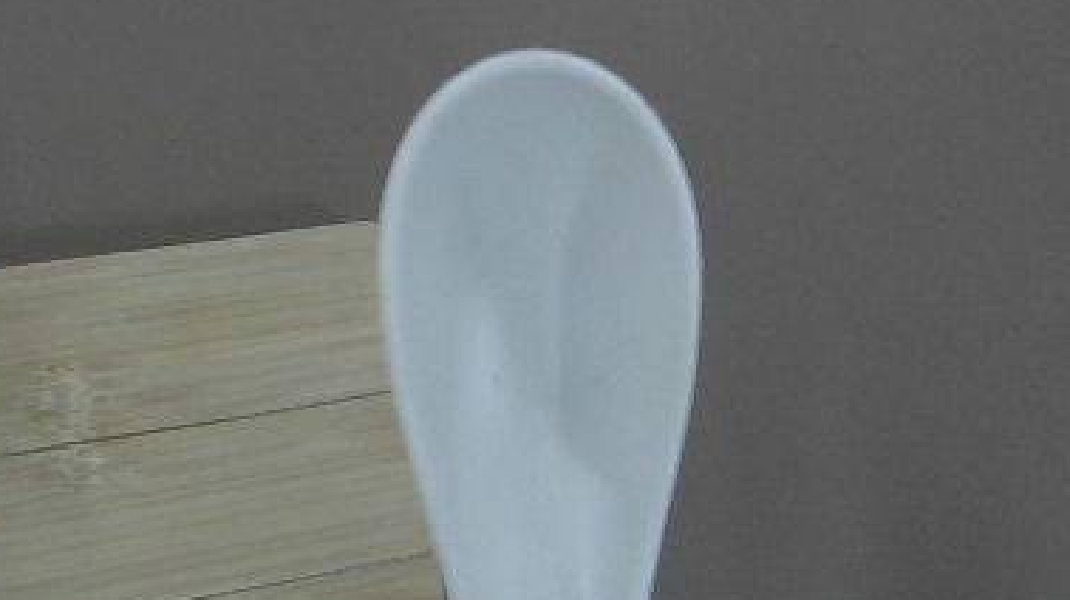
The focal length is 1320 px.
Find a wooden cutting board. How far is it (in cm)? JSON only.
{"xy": [52, 541], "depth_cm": 23.2}
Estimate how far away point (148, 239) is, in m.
0.26
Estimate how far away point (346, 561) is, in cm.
24.3
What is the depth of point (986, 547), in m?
0.29
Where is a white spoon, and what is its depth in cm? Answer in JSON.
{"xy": [536, 196], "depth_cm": 17.4}
